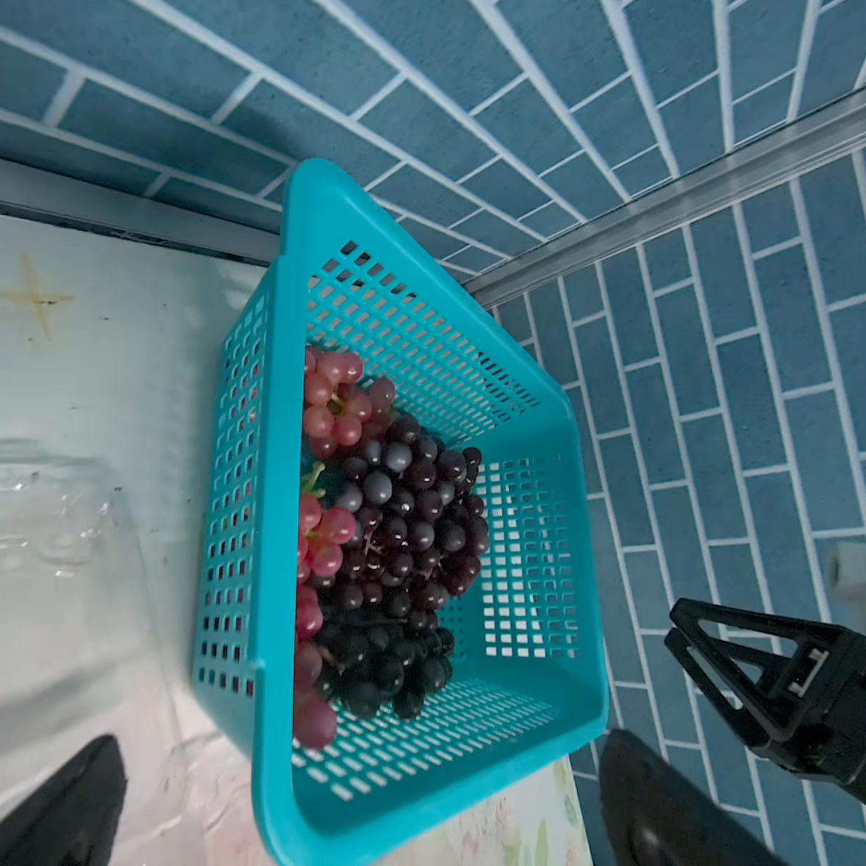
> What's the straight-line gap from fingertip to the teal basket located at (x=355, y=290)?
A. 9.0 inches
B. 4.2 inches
A
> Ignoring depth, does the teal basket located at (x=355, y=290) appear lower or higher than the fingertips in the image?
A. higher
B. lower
A
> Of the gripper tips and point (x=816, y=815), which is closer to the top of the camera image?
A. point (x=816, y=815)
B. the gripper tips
B
